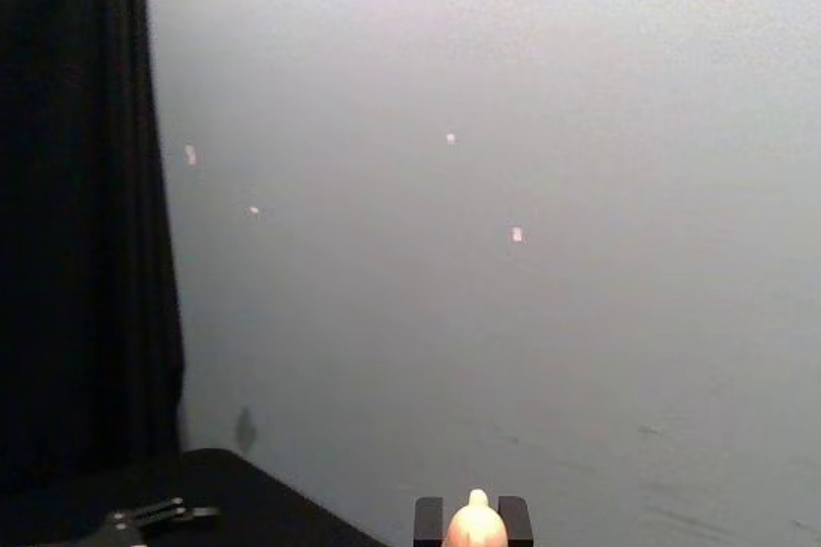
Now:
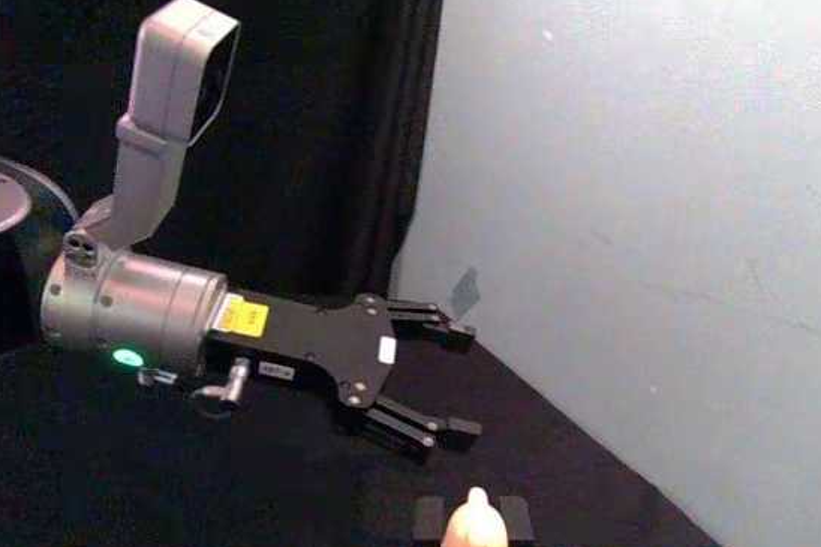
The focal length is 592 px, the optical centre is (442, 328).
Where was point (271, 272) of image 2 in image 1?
[51, 456]
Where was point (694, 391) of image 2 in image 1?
[424, 481]
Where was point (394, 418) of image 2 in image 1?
out of view
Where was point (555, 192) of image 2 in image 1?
[292, 337]
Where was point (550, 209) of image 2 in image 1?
[292, 351]
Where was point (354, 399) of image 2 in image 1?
out of view
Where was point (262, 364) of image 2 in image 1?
out of view
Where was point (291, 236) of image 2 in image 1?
[64, 416]
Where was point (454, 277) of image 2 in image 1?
[233, 418]
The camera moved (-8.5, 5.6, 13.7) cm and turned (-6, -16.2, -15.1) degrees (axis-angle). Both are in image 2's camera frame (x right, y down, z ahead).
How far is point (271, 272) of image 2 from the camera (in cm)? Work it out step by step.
In image 1: (51, 456)
Lens distortion: small
With the camera's turn undone = (51, 456) rotated by (6, 16.2, 15.1) degrees = (250, 309)
Parallax in y = 309 - 272 = 37 px
Pixels from centre = 309 - 328 = -19 px
Depth = (focal length · move down - pixels from centre · move ahead) / parallax = (592 · 5.6 - (-19) · 13.7) / 37 = (3315.2 - (-260.3)) / 37 = 3575.5 / 37 = 96.6 cm
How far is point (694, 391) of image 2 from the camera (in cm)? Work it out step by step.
In image 1: (424, 481)
Lens distortion: small
With the camera's turn undone = (424, 481) rotated by (6, 16.2, 15.1) degrees = (559, 432)
Parallax in x = 559 - 694 = -135 px
Pixels from centre = 559 - 442 = 117 px
Depth = (focal length · move right - pixels from centre · move ahead) / parallax = (592 · (-8.5) - 117 · 13.7) / (-135) = (-5032 - 1602.9) / (-135) = -6634.9 / (-135) = 49.1 cm
